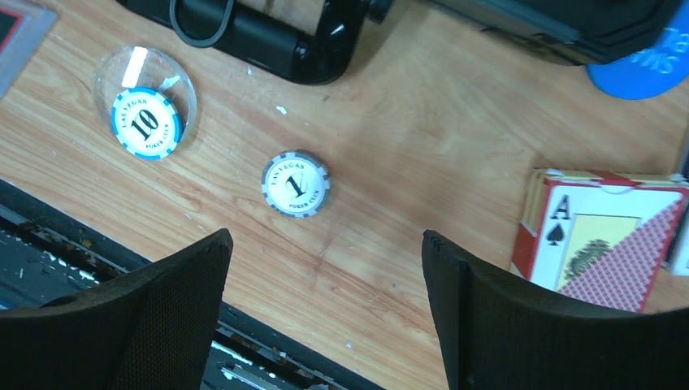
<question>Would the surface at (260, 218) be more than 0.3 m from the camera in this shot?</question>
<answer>No.</answer>
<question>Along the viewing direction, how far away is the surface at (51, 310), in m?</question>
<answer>Around 0.061 m.</answer>
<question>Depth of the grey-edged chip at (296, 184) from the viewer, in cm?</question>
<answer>Maybe 19.6 cm.</answer>
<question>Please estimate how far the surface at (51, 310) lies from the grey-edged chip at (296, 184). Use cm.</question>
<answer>My estimate is 14.0 cm.</answer>
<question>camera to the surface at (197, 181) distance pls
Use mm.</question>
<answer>213 mm, roughly.</answer>
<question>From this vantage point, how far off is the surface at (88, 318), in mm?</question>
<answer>Somewhere near 64 mm.</answer>
